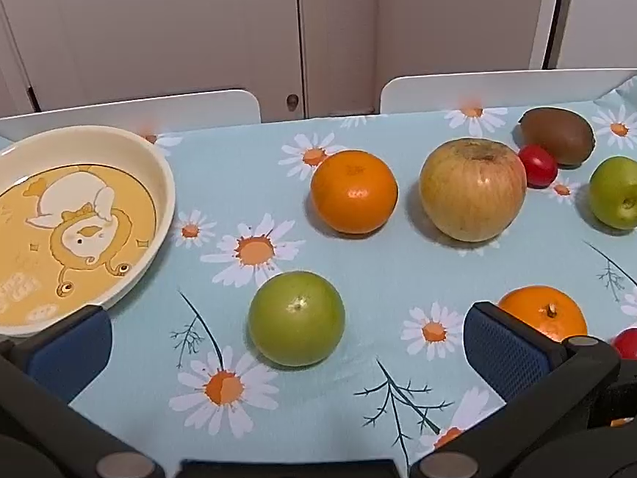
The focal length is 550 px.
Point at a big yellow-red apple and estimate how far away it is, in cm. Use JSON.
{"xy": [474, 190], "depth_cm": 32.2}
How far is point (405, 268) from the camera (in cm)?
35.0
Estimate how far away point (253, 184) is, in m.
0.41
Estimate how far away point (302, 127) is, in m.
0.46
